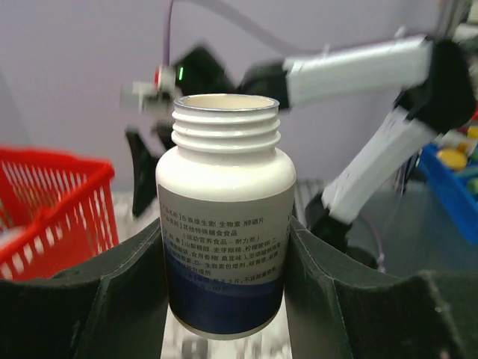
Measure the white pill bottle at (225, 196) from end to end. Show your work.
Actual span ≈ 9.0 cm
Opposite edges: (225, 94), (225, 339)
Span in the image = 339 - 94 = 245 px
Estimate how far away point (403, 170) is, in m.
0.794
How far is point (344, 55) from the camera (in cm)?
37.2
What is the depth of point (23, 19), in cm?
66.0
